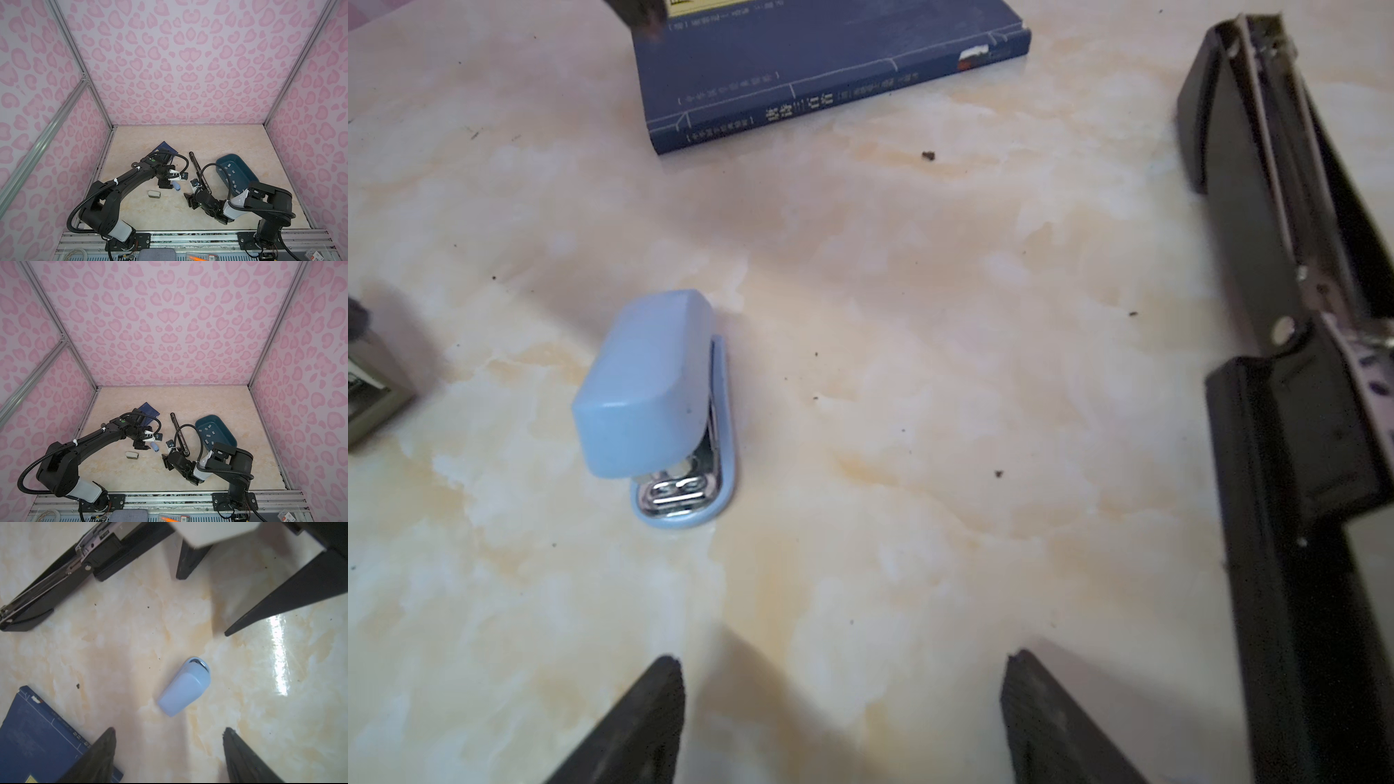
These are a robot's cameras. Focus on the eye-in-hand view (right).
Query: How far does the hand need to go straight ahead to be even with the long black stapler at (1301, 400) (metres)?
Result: 0.030 m
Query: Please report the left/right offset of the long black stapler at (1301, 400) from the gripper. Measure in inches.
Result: 4.1 in right
